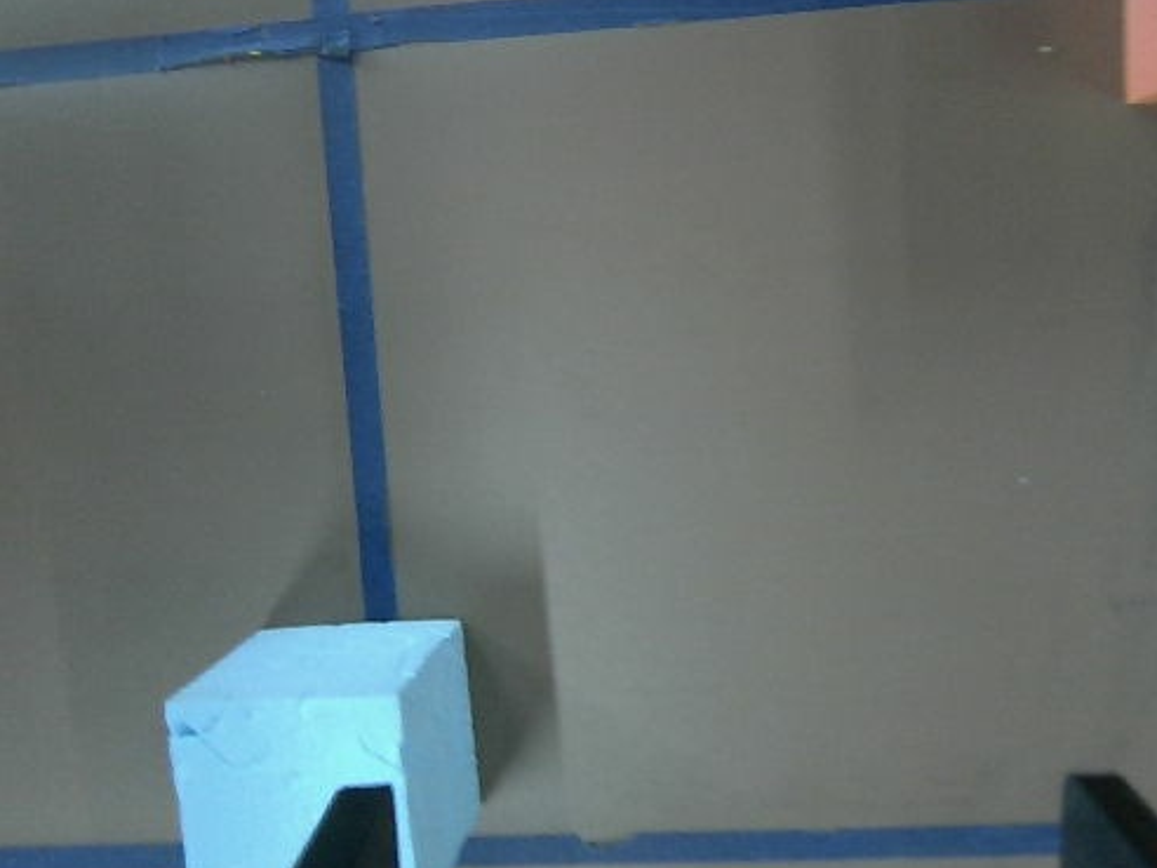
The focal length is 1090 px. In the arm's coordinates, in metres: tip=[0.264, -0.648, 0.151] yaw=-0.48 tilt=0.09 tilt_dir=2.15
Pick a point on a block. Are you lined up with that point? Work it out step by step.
Block: pixel (316, 709)
Where the gripper would land: (729, 584)
Offset right in the picture ≈ -0.097 m
Offset up in the picture ≈ -0.017 m
Picture right, in the arm's axes = (cos(yaw), sin(yaw)) = (cos(-0.48), sin(-0.48)) = (0.887, -0.462)
Picture up, in the arm's axes = (-sin(yaw), cos(yaw)) = (0.462, 0.887)
Move = offset right * picture right + offset up * picture up = -0.097 * (0.887, -0.462) + (-0.017) * (0.462, 0.887) = (-0.094, 0.030) m
New position = tip + move = (0.264, -0.648) + (-0.094, 0.030) = (0.170, -0.618) m
Distance to move = sqrt((-0.094)^2 + 0.030^2) = 0.099 m
Lined up (within 0.02 m)? 0.099 >= 0.02, so no
